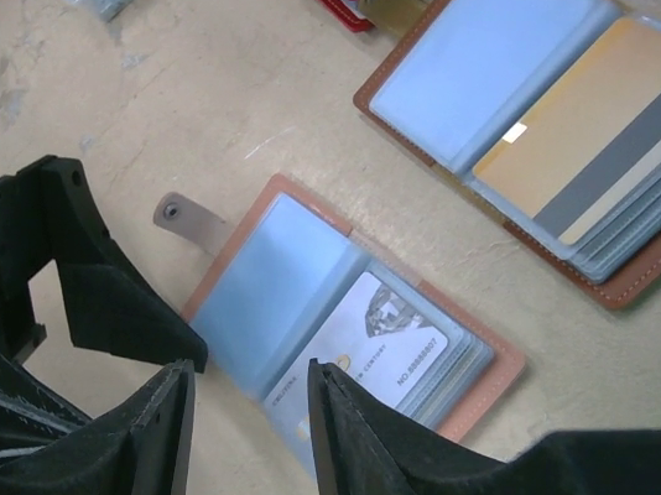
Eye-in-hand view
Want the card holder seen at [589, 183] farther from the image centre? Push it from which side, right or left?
left

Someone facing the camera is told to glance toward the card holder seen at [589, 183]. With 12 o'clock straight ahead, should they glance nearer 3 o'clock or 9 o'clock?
9 o'clock

